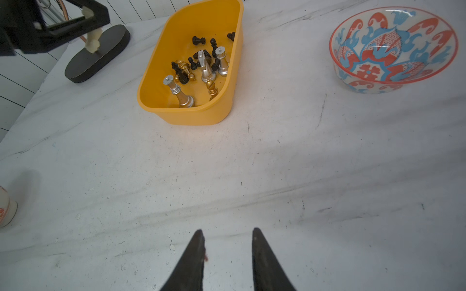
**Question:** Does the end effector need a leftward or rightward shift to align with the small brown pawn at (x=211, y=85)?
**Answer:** left

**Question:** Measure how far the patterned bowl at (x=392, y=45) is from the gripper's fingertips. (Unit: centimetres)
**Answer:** 32.1 centimetres

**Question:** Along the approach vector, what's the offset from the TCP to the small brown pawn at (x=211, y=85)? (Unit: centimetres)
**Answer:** 20.7 centimetres

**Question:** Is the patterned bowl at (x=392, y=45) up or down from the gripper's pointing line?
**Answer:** up

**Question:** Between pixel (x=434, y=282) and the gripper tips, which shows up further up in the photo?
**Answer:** the gripper tips

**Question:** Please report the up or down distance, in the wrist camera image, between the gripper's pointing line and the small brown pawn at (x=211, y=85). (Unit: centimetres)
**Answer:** 5.2 centimetres up

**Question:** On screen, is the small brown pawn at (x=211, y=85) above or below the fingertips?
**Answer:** above

